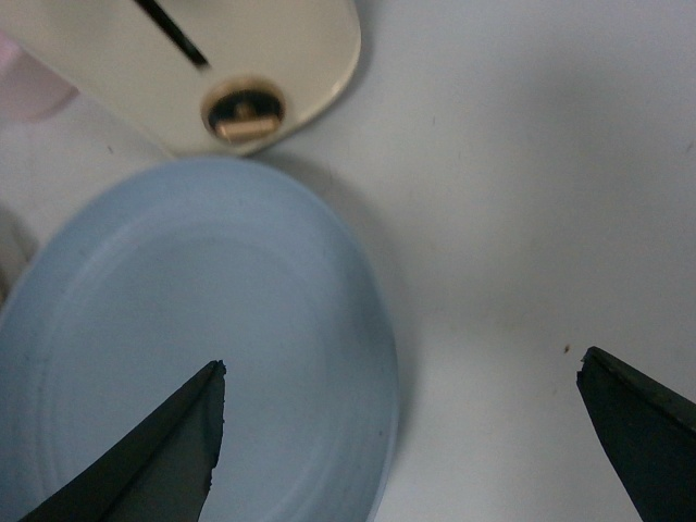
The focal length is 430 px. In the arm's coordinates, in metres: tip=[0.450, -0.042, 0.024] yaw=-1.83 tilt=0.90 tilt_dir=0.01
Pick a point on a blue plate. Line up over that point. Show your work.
Blue plate: pixel (209, 258)
Where the gripper would land: (435, 390)
Offset right in the picture ≈ -0.119 m
Offset up in the picture ≈ 0.070 m
Picture right, in the arm's axes = (cos(yaw), sin(yaw)) = (cos(-1.83), sin(-1.83)) = (-0.256, -0.967)
Picture up, in the arm's axes = (-sin(yaw), cos(yaw)) = (0.967, -0.256)
Move = offset right · picture right + offset up · picture up = -0.119 · (-0.256, -0.967) + 0.070 · (0.967, -0.256) = (0.098, 0.097) m
New position = tip + move = (0.450, -0.042) + (0.098, 0.097) = (0.548, 0.055) m
Distance to move = √(0.098² + 0.097²) = 0.138 m
Lined up to begin with (within 0.02 m)? 0.138 ≥ 0.02, so no
